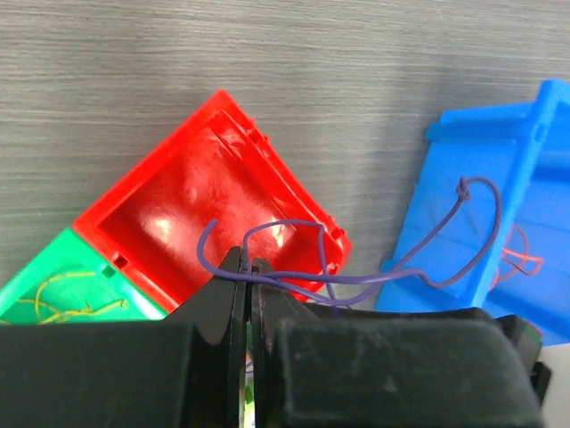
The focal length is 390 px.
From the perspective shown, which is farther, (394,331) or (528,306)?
(528,306)

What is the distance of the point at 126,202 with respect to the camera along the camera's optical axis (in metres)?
0.287

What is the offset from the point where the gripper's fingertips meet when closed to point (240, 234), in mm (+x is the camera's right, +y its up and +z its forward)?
(-25, 1, 178)

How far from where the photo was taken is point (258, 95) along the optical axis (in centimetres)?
31.1

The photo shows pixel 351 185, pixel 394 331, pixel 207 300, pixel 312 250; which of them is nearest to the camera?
pixel 394 331

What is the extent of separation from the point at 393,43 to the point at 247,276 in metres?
0.307

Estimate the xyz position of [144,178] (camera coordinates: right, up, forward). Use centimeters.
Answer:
(-8.2, 2.0, 21.9)

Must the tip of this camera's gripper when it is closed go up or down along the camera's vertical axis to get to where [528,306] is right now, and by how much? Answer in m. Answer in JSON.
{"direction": "down", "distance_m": 0.071}

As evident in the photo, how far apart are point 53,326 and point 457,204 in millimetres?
334

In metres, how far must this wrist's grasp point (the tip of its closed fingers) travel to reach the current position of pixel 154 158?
0.106

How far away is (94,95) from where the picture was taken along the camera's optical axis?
26.8 centimetres

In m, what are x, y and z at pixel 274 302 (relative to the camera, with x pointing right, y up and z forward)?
(-0.003, -0.021, 0.093)

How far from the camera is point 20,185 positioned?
262 mm

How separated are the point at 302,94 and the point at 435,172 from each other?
0.470ft

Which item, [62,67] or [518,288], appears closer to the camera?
[62,67]

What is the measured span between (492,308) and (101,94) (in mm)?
428

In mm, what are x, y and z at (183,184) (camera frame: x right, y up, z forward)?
(-81, 24, 302)

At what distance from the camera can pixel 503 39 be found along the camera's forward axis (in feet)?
1.265

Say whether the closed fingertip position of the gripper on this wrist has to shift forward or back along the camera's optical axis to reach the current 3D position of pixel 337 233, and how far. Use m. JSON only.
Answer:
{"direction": "forward", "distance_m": 0.123}

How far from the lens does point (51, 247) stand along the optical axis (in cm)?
20.7

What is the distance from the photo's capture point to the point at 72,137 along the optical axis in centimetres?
26.8

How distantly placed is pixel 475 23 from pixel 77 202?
15.15 inches

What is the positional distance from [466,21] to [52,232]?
15.86 inches

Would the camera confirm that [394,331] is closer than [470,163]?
Yes

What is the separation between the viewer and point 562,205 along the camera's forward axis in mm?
387

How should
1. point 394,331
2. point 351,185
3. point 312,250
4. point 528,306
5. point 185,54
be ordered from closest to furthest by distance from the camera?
point 394,331
point 185,54
point 312,250
point 351,185
point 528,306

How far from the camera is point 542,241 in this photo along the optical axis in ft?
1.296
